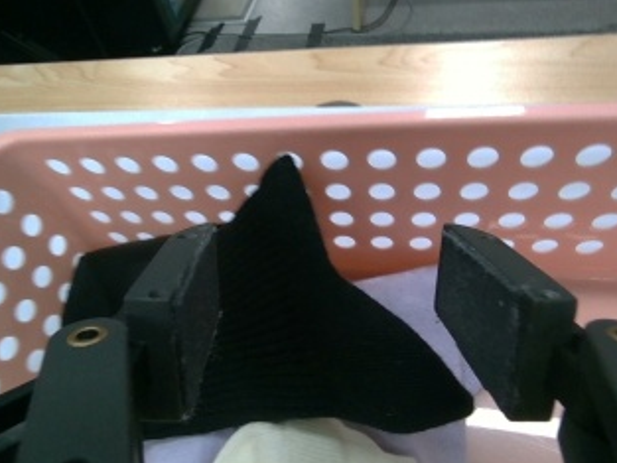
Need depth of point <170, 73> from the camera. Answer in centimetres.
33.2 centimetres
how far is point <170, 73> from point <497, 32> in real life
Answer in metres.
1.255 metres
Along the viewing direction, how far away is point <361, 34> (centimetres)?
136.9 centimetres
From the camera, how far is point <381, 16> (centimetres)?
141.3 centimetres
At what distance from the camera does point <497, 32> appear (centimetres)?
128.4 centimetres
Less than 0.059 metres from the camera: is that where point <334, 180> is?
no
